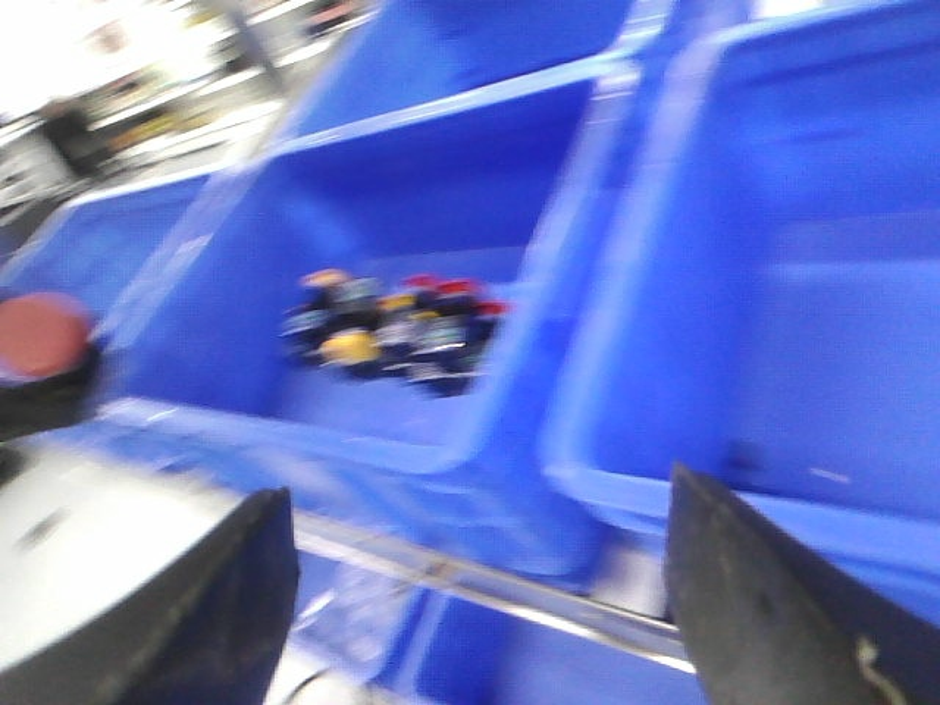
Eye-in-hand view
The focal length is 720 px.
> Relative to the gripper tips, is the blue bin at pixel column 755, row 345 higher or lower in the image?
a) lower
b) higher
b
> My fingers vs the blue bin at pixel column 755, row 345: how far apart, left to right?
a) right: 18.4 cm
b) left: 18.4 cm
a
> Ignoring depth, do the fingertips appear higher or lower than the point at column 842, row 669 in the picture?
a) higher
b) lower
a
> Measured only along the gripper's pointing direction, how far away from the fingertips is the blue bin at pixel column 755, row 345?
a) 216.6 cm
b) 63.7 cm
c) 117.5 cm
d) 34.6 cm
d
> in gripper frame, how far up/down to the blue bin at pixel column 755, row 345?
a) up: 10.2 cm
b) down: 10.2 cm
b
